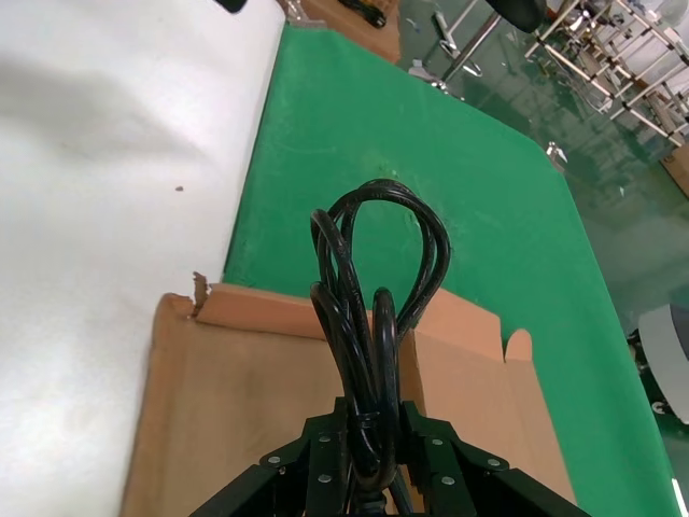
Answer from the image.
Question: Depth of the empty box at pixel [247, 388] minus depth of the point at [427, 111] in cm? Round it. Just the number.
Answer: -36

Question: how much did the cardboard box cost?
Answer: i can't tell what the box cost from a photo.

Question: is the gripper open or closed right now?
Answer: closed around the cable

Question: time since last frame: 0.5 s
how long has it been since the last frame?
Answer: 0.5 seconds

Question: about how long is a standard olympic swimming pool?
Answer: an olympic swimming pool is 50 meters long.

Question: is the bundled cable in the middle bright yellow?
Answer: no, the bundled cable is black.

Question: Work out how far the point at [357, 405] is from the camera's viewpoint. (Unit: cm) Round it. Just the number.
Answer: 14

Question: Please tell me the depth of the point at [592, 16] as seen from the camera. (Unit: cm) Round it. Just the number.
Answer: 373

